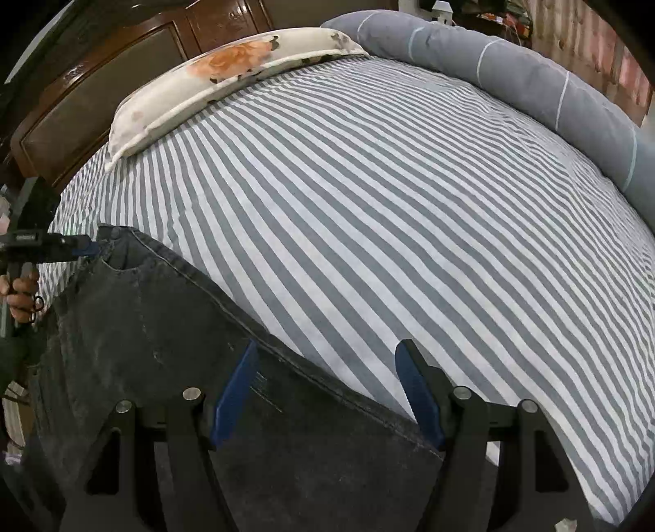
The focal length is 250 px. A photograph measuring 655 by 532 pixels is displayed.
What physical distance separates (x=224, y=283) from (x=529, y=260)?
10.10 inches

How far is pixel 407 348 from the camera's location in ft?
0.334

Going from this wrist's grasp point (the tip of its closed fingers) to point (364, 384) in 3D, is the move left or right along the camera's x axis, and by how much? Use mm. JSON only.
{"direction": "right", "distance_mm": 23}

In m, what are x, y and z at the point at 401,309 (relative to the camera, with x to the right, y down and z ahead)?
(0.051, 0.021, 0.162)

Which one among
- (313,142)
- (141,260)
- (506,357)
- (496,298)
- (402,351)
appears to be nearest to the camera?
(402,351)

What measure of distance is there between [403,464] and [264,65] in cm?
64.0

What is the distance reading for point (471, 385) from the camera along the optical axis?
0.131 metres

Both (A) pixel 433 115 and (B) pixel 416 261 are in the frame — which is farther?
(A) pixel 433 115

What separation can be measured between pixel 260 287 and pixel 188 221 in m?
0.122

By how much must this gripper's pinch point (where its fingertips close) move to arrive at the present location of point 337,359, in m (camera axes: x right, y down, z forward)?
(0.007, 0.015, 0.023)

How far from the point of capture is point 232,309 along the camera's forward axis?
16.8 centimetres

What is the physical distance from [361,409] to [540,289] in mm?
172

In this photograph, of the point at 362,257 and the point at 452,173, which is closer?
the point at 362,257

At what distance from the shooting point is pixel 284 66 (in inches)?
16.07

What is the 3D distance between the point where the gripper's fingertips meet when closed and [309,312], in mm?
43

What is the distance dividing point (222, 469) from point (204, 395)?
0.101 m

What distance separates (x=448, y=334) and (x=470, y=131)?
289 mm

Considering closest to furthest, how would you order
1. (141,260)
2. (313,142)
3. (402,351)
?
(402,351) < (141,260) < (313,142)

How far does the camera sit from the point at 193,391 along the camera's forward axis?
0.071 metres

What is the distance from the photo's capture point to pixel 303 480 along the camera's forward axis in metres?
0.114

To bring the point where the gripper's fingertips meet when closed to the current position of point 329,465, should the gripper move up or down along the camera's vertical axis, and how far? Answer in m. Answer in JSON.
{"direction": "down", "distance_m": 0.073}

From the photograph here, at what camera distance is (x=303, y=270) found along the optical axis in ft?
0.605

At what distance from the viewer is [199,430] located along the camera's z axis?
2.23 inches

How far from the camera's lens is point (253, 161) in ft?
0.855

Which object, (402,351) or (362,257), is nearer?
(402,351)

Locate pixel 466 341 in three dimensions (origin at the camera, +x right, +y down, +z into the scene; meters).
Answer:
(0.094, 0.042, 0.145)

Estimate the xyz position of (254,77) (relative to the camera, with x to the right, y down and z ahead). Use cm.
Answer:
(-14.8, -42.1, 39.0)
